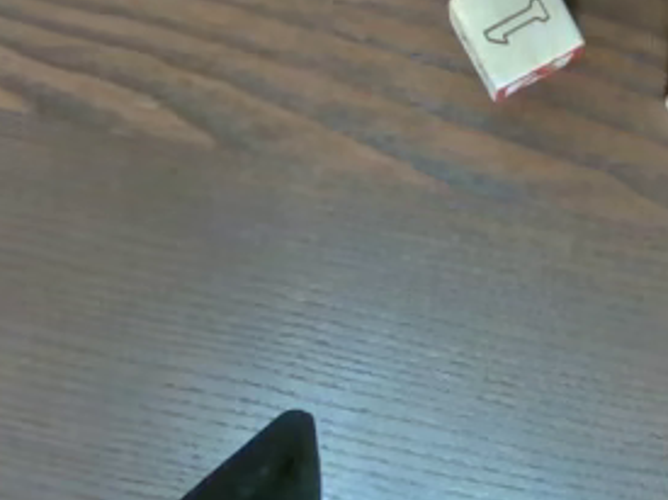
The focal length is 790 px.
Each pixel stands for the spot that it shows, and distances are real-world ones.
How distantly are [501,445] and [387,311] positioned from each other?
5.7 centimetres

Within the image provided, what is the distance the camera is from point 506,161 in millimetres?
249

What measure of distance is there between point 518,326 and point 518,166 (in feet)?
0.170

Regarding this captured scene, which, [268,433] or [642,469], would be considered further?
[642,469]

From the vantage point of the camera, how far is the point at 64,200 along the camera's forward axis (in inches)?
10.85

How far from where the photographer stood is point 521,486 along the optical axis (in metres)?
0.255

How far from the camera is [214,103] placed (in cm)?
26.4

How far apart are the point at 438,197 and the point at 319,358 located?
64 mm

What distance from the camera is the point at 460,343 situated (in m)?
0.256

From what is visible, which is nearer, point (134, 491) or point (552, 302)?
point (552, 302)

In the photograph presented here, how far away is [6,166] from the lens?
0.913ft

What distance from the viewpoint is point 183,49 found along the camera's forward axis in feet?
0.870

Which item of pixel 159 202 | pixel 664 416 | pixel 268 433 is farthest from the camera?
pixel 159 202

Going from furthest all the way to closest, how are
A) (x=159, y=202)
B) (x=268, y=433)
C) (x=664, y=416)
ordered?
(x=159, y=202)
(x=664, y=416)
(x=268, y=433)

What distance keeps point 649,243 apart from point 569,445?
0.230 feet

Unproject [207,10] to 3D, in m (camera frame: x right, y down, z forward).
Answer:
(-0.040, -0.078, 0.263)

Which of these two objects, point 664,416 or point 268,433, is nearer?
point 268,433

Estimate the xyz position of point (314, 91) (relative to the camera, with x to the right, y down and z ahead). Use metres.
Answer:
(-0.006, -0.052, 0.258)

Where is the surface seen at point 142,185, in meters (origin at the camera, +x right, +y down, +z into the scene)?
(-0.060, -0.021, 0.271)

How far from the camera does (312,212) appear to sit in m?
0.261

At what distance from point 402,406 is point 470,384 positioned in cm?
2.3

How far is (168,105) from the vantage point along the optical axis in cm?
26.7
